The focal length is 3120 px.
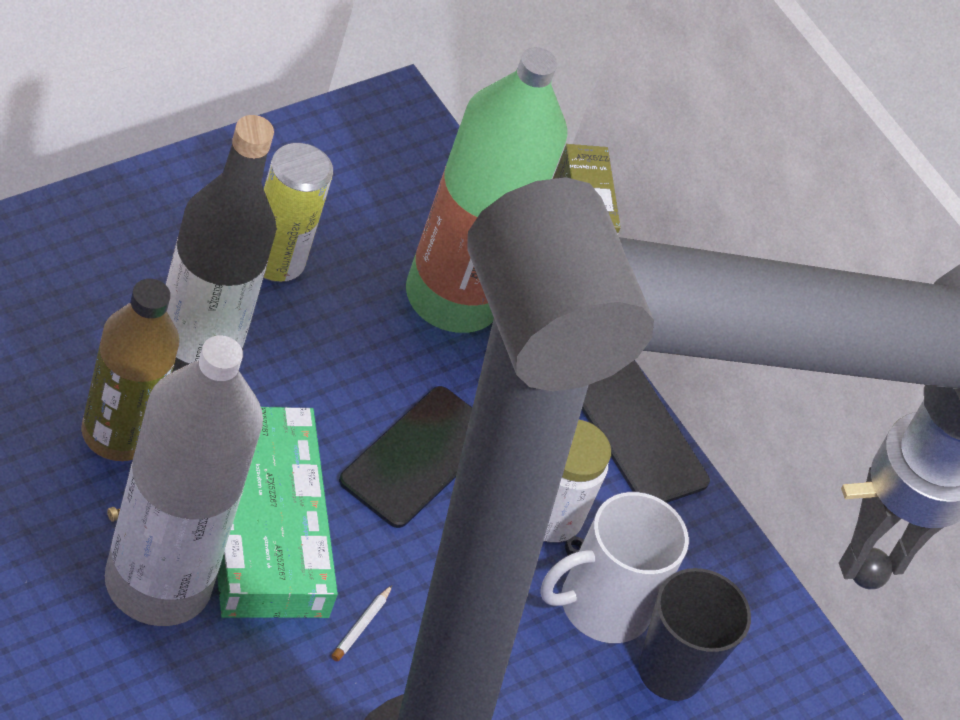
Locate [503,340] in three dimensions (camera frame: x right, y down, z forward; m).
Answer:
(0.014, -0.012, 1.845)

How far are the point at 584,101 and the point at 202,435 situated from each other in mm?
1685

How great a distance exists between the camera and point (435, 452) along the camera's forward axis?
2.659 meters

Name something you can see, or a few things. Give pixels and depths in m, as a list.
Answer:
- bottle (223, 247): 2.498 m
- mug (619, 567): 2.512 m

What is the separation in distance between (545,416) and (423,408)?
77.7 cm

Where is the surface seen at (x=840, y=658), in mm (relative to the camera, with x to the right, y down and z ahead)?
(305, 252, 2639)

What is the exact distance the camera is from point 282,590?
2.504 meters

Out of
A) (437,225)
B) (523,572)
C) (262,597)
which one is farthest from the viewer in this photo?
(437,225)

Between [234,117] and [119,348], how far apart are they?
0.619 m

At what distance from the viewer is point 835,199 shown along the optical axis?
2921 millimetres

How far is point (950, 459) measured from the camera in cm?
214.8

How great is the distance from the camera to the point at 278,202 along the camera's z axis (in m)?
2.658

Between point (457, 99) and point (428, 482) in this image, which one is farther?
point (457, 99)

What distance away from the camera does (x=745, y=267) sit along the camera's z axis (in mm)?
1917

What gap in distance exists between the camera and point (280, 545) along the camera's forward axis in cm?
253.0

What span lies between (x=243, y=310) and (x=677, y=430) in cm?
41.5

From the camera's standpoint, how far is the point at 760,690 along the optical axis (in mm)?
2600
